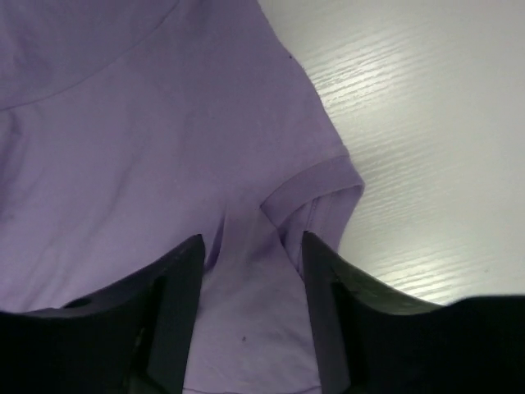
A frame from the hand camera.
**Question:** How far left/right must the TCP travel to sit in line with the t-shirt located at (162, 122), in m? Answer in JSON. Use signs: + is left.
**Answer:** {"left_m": 0.061}

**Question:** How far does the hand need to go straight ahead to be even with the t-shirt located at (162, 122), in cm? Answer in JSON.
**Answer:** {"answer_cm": 9.5}

